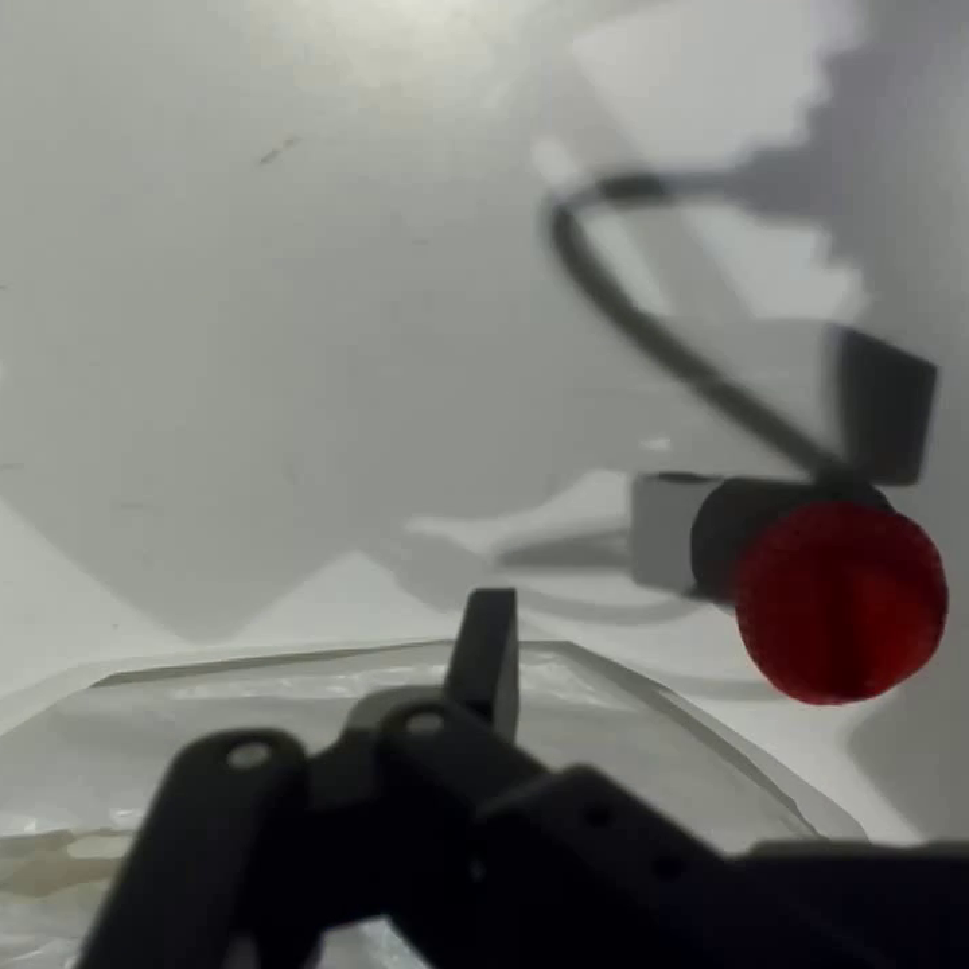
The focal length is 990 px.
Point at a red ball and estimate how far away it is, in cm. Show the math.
Location: (837, 583)
Edge pixels: (735, 602), (948, 602)
Span in the image = 948 − 735 = 213 px
Actual span ≈ 4.5 cm
Distance from the camera = focal length × actual span / span in the image = 990 × 4.5 / 213 = 20.9 cm
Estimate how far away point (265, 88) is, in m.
0.206
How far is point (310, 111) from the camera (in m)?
0.207
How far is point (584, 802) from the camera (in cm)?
9.3
